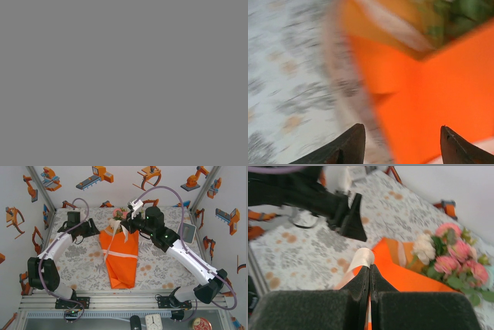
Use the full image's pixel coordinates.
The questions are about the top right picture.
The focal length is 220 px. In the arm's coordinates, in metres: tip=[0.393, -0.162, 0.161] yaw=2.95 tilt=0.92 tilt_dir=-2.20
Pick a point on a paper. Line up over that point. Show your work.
Paper: pixel (448, 96)
Where the gripper would land: (347, 109)
Error right in the image ≈ 0.124 m
Error up in the image ≈ 0.017 m
Image right, in the arm's axes = (cos(yaw), sin(yaw)) = (cos(2.95), sin(2.95)) = (-0.982, 0.190)
Image up, in the arm's axes = (-sin(yaw), cos(yaw)) = (-0.190, -0.982)
Move = error right × image right + error up × image up = 0.124 × (-0.982, 0.190) + 0.017 × (-0.190, -0.982) = (-0.125, 0.007) m
Goal = tip + move = (0.393, -0.162) + (-0.125, 0.007) = (0.268, -0.155) m
Distance to move = √((-0.125)² + 0.007²) = 0.125 m
Lined up before moving (within 0.02 m)? 0.125 ≥ 0.02, so no
